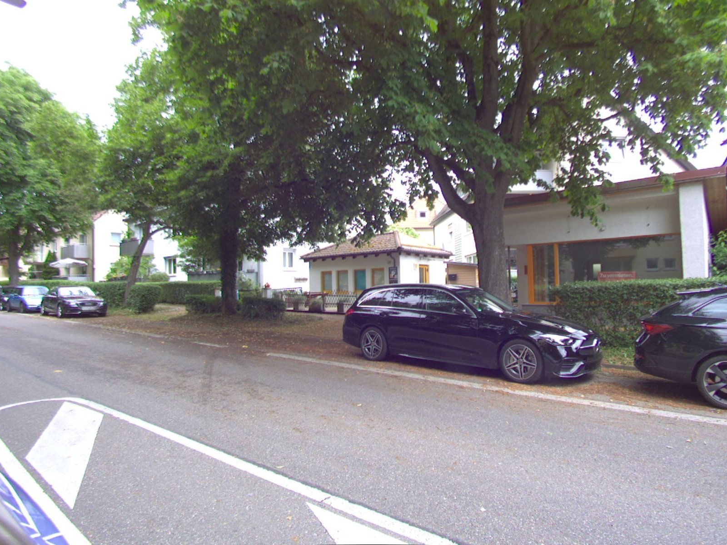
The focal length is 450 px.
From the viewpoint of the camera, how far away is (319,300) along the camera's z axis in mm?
20587

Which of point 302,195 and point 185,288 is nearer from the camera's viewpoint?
point 302,195

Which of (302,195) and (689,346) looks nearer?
(689,346)

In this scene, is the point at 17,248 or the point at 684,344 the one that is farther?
the point at 17,248

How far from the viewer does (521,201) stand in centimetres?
1421

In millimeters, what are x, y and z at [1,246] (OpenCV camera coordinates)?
(-32175, -2235, 41197)

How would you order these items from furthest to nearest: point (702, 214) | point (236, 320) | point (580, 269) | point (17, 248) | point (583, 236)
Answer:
point (17, 248) > point (580, 269) > point (236, 320) > point (583, 236) > point (702, 214)

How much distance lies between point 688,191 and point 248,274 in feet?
71.9

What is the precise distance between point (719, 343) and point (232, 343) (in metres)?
9.59

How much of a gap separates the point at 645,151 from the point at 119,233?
47458mm

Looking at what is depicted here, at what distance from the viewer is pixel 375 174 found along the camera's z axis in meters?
11.6

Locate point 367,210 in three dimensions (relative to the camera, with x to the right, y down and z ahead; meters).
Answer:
(0.17, -2.24, 16.68)

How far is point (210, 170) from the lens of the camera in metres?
12.2

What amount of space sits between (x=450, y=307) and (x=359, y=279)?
14342mm

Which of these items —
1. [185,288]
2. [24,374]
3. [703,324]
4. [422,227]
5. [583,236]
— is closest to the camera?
[703,324]

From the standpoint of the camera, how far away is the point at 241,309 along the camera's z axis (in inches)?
712

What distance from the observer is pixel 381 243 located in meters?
22.4

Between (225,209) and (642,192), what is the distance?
13651mm

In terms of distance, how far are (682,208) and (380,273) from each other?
12672 millimetres

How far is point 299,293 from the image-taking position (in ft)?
79.0

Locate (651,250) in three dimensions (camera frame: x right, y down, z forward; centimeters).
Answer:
(1075, -81, 1663)

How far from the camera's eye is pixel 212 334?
43.0 feet

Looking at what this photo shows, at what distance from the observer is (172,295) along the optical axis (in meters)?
28.1
